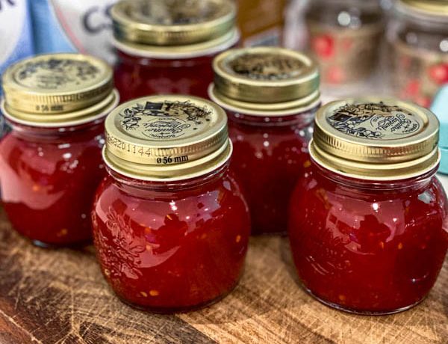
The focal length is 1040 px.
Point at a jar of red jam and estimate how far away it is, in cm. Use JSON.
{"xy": [169, 206], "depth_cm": 45.7}
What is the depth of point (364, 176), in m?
0.449
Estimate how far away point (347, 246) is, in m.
0.462
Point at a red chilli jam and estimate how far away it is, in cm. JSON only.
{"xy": [371, 208], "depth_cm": 45.5}
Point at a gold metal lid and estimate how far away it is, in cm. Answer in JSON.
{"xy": [375, 139], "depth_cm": 45.2}
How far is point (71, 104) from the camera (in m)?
0.499
